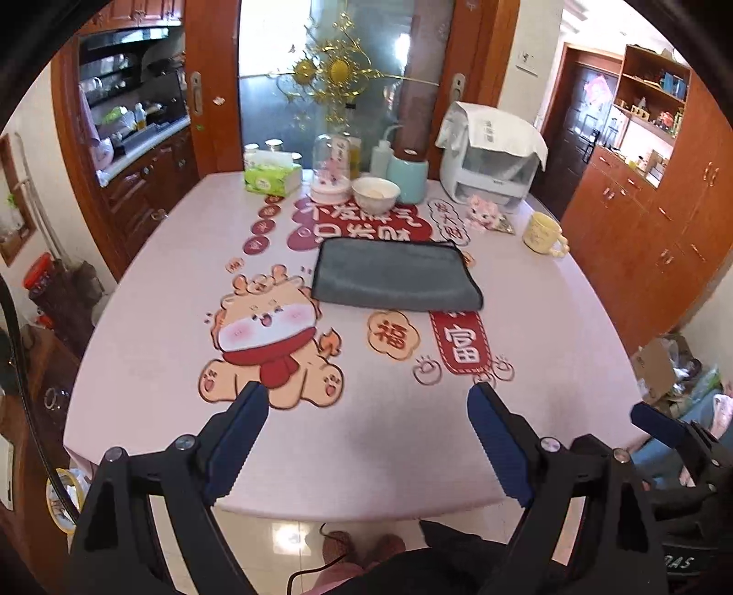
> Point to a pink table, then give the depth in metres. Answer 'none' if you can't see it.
<147, 321>, 0.39 meters
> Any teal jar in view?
Yes.
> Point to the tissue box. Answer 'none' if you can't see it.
<273, 179>
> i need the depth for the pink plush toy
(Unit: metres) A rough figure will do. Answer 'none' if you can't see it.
About 0.62 meters.
